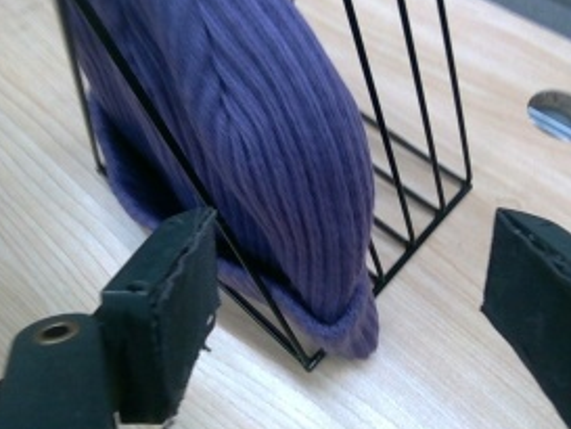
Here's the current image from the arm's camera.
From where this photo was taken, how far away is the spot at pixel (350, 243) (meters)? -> 0.159
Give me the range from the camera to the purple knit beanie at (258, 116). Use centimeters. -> 13.7
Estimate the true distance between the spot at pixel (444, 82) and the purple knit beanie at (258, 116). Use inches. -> 10.0
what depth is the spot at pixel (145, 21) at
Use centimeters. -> 13.7
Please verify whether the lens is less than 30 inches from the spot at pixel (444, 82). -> yes
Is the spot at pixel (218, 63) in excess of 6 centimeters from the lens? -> yes
